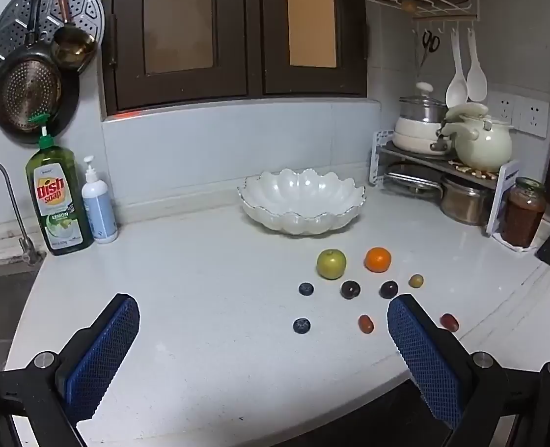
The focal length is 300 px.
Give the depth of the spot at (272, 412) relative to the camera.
The range from the camera to the spot at (272, 412) is 27.2 centimetres.
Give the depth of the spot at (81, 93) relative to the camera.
The range from the camera to the spot at (81, 93) is 51.2 centimetres.
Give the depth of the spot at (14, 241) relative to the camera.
The range from the camera to the spot at (14, 241) is 53.6 centimetres.
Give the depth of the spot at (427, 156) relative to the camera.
The range from the camera to the spot at (427, 156) is 69.1 centimetres.
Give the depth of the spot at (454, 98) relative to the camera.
The range from the camera to the spot at (454, 98) is 63.6 centimetres.
